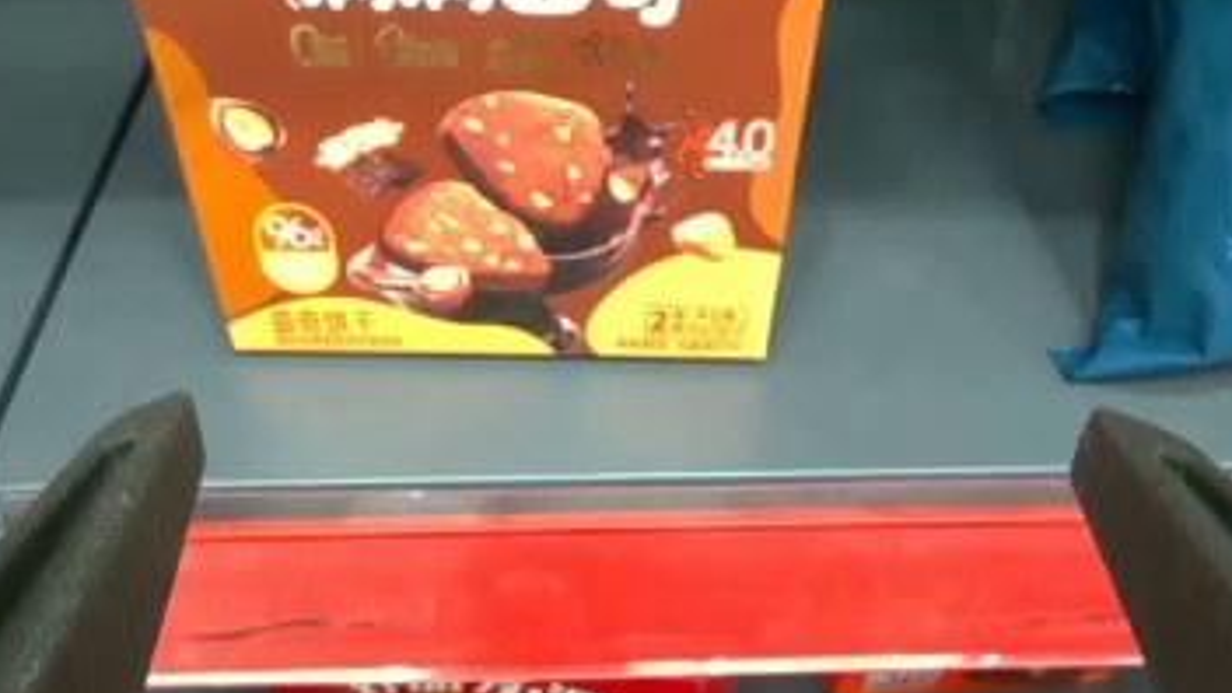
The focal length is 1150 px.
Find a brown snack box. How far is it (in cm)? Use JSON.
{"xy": [481, 33], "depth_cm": 22.2}
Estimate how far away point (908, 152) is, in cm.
35.1
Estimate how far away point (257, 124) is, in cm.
23.9
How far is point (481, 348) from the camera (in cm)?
28.5
